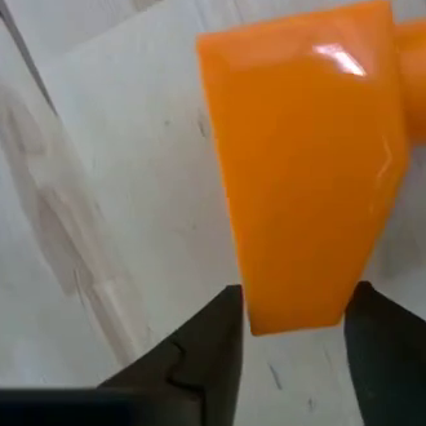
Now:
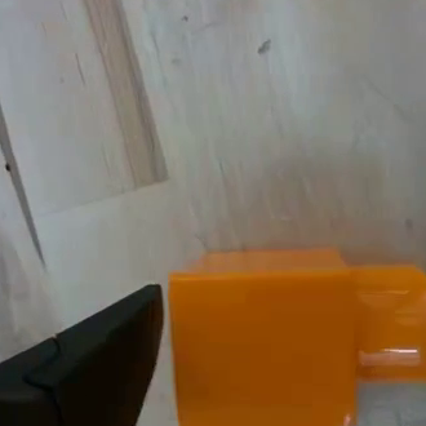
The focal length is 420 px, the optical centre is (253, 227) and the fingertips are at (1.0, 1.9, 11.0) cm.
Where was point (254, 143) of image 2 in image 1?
out of view
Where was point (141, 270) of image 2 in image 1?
[156, 92]
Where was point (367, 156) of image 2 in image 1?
out of view
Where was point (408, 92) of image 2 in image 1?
out of view
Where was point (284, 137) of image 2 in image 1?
out of view
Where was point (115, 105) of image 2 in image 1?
out of view
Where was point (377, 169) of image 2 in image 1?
out of view
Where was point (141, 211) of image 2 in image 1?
[146, 33]
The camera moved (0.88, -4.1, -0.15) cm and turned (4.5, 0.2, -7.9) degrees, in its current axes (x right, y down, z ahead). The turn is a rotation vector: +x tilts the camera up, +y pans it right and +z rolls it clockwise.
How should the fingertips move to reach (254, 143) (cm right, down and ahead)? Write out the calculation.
In image 1: out of view, so can't triangulate
Estimated depth ~ 10.9 cm
Right of the camera = (x - centre x) * depth / focal length = (254 - 253) * 10.9 / 420 = 0.0 cm
Down from the camera = (y - centre y) * depth / focal length = (143 - 227) * 10.9 / 420 = -2.2 cm
Offset = (right, down, depth) - fingertips = (0.0, -2.2, 10.9) - (1.0, 1.9, 11.0) = (-1.0, -4.1, -0.1) cm
Between the fingers? no
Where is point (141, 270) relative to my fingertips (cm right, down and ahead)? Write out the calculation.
In image 1: (156, 92)
Lens distortion: small
With the camera's turn undone = (156, 92) rotated by (-4.5, -0.2, 7.9) degrees = (174, 116)
Shift in y = 116 - 270 = -154 px
Pixels from centre = 116 - 227 = -111 px
Depth = (focal length * move down - pixels from centre * move ahead) / shift = (420 * (-4.1) - (-111) * (-0.15)) / (-154) = (-1722 - 16.65) / (-154) = -1738.65 / (-154) = 11.3 cm
Right of the camera = (x - centre x) * depth / focal length = (141 - 253) * 11.3 / 420 = -3.0 cm
Down from the camera = (y - centre y) * depth / focal length = (270 - 227) * 11.3 / 420 = 1.2 cm
Offset = (right, down, depth) - fingertips = (-3.0, 1.2, 11.3) - (1.0, 1.9, 11.0) = (-4.0, -0.7, 0.3) cm
Between the fingers? maybe
